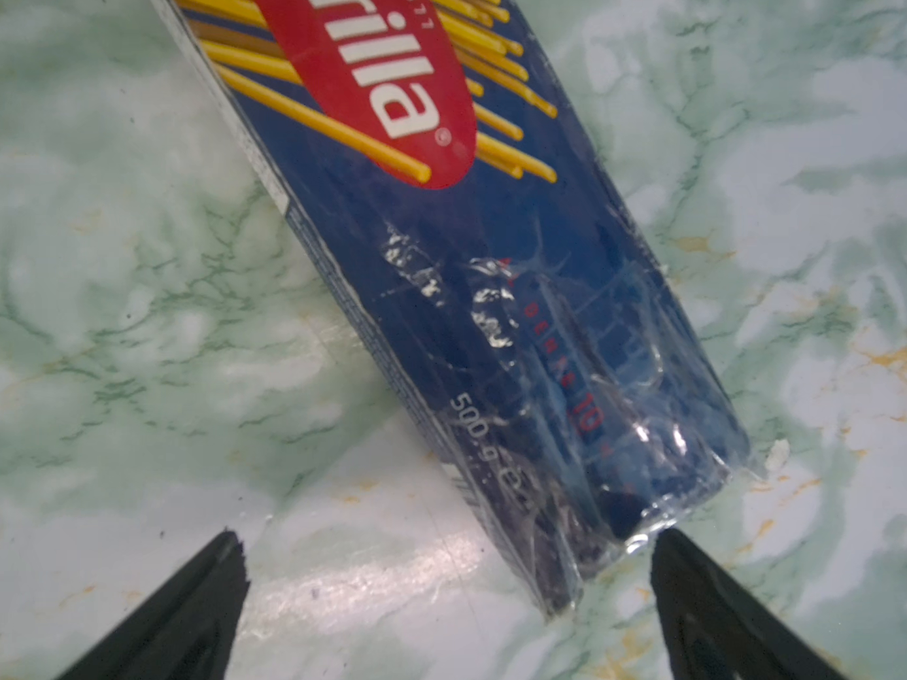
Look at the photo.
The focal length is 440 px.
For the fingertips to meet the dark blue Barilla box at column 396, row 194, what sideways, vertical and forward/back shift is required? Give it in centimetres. left: 0.9 cm, up: 6.6 cm, forward: 2.8 cm
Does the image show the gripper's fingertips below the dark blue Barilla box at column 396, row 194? yes
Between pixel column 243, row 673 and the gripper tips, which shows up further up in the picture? the gripper tips
